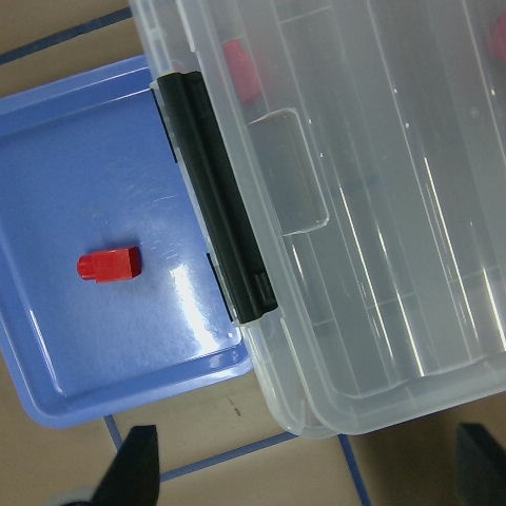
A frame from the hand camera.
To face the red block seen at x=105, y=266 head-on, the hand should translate 179mm to the left and 11mm up.
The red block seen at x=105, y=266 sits 489mm from the camera.
